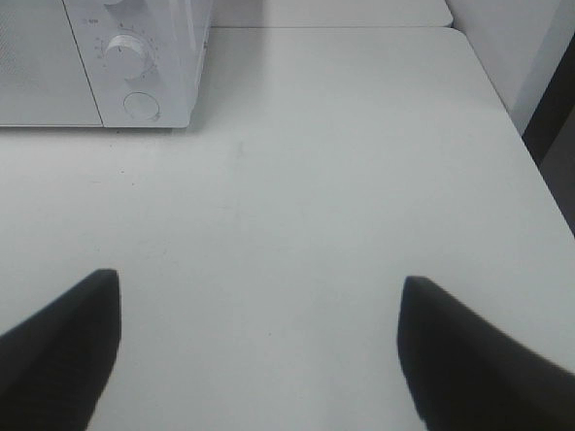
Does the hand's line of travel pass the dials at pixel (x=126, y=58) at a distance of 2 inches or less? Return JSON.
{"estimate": false}
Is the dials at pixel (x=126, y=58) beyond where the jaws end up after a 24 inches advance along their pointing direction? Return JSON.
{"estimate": false}
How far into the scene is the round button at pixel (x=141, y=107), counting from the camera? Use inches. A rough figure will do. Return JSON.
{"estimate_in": 20}
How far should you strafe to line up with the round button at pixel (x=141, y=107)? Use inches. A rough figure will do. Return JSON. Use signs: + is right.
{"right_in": -5}
